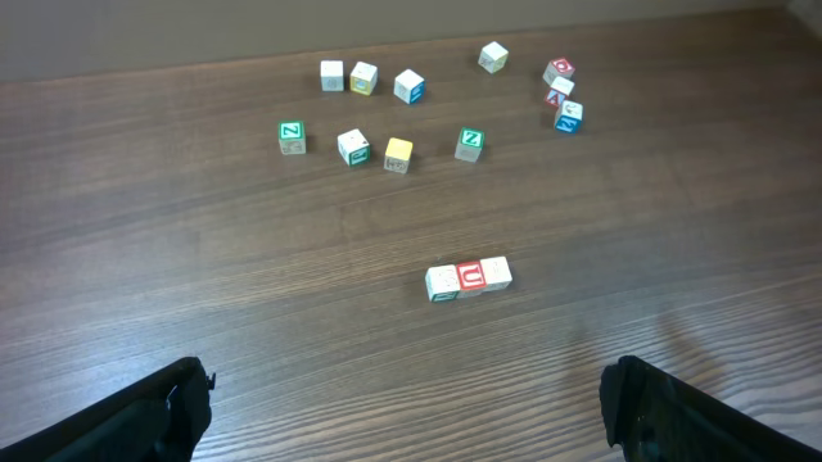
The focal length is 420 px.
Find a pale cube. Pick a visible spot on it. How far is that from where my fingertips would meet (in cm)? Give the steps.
Where the fingertips would meet: at (407, 379), depth ~ 9.5 cm
Pale cube: at (441, 275), depth ~ 45.5 cm
Forward = object depth - fingertip depth = 45.5 - 9.5 = 36.0 cm
Right of the fingertips ~ 3.4 cm
Down from the fingertips ~ 1.3 cm
Straight-line distance = sqrt(forward**2 + right**2 + down**2) = sqrt(36.0**2 + 3.4**2 + 1.3**2) = 36.2 cm
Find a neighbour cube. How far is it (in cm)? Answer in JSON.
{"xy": [409, 84], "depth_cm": 58.1}
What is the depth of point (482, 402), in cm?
42.5
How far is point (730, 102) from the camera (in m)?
0.674
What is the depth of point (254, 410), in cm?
40.1
